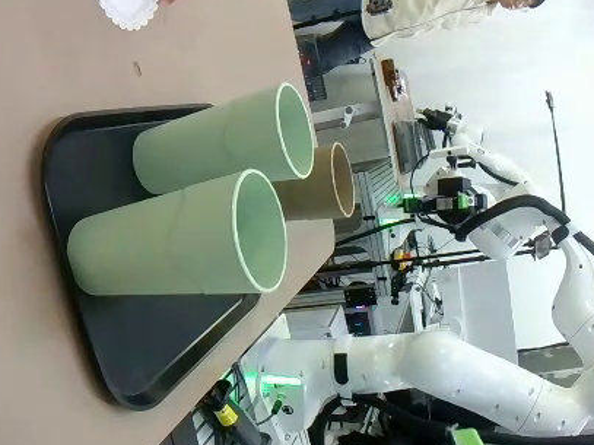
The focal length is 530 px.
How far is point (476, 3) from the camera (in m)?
2.101
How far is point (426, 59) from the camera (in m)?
2.989
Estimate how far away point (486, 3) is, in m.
2.101
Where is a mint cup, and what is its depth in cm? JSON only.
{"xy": [260, 132], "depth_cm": 42.5}
